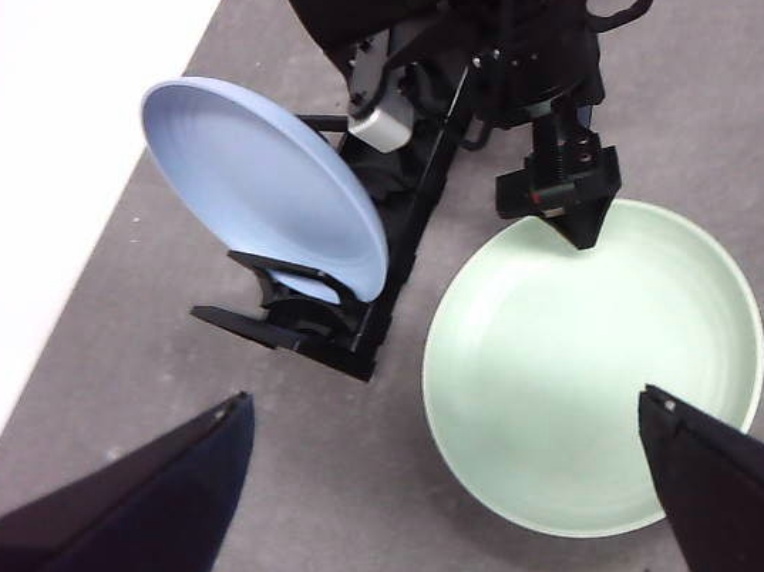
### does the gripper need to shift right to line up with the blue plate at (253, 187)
No.

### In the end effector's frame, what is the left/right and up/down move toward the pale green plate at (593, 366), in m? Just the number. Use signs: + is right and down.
(0.087, 0.110)

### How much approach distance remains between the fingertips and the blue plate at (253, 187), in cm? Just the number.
34.6

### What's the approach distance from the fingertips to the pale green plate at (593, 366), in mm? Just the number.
226

